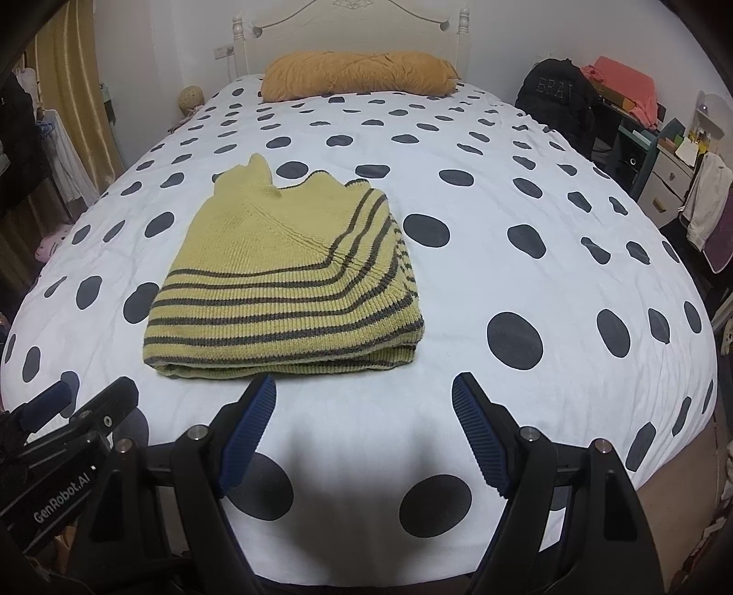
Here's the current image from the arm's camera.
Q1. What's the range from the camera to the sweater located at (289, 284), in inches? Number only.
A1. 8.8

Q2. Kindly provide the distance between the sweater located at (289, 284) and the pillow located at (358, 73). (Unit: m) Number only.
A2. 1.128

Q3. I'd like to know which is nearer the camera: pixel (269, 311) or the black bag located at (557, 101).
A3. pixel (269, 311)

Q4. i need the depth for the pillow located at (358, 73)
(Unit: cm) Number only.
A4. 87.3

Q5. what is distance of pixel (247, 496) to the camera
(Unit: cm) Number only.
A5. 17.0

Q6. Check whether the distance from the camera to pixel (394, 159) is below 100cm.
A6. Yes.

